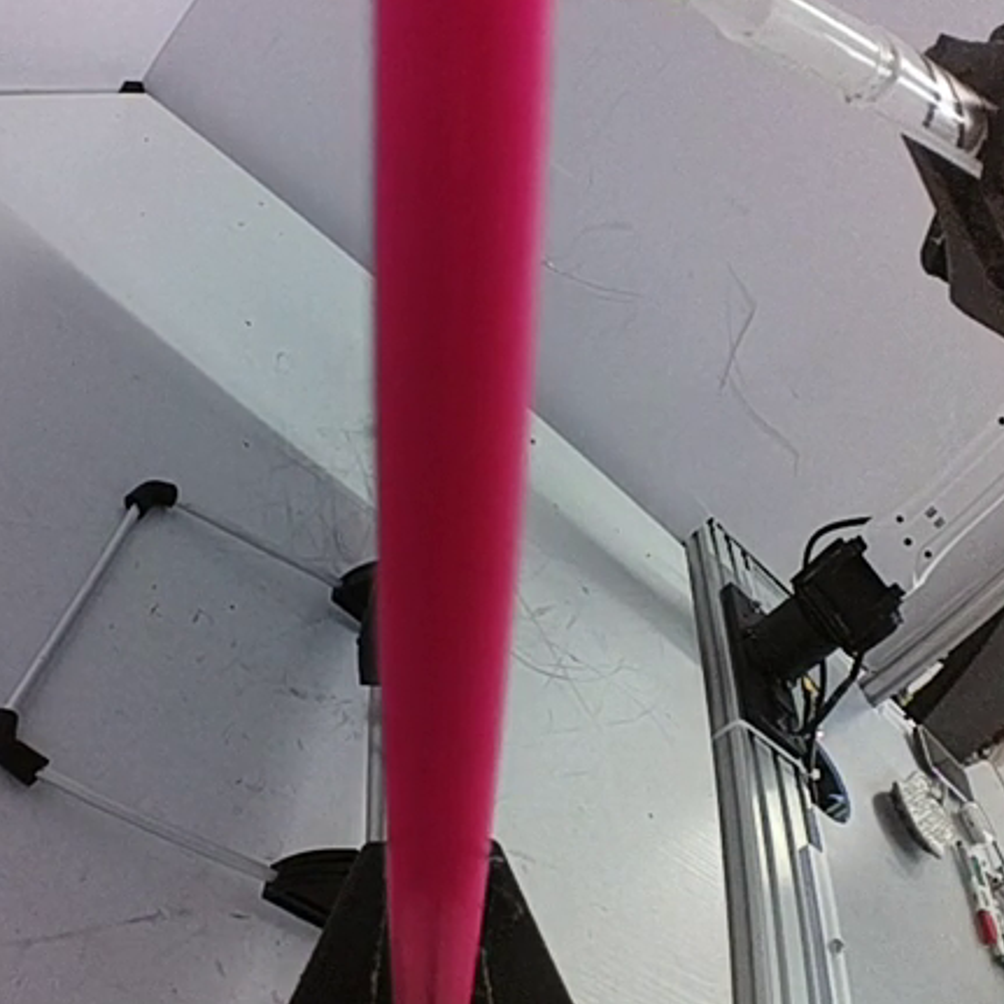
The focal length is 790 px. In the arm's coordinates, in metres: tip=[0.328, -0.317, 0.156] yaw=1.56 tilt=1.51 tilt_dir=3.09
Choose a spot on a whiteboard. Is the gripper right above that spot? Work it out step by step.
Whiteboard: at (236, 641)
Spot straight below the gripper: below the image
Offset right in the image ~ 0.008 m
Offset up in the image ~ 0.176 m
Image right, in the arm's axes = (cos(yaw), sin(yaw)) = (cos(1.56), sin(1.56)) = (0.011, 1.000)
Image up, in the arm's axes = (-sin(yaw), cos(yaw)) = (-1.000, 0.011)
Move = offset right * image right + offset up * image up = 0.008 * (0.011, 1.000) + 0.176 * (-1.000, 0.011) = (-0.176, 0.010) m
Goal = tip + move = (0.328, -0.317) + (-0.176, 0.010) = (0.152, -0.307) m
Length of the move = sqrt((-0.176)**2 + 0.010**2) = 0.176 m
Lined up (within 0.02 m)? 0.176 >= 0.02, so no
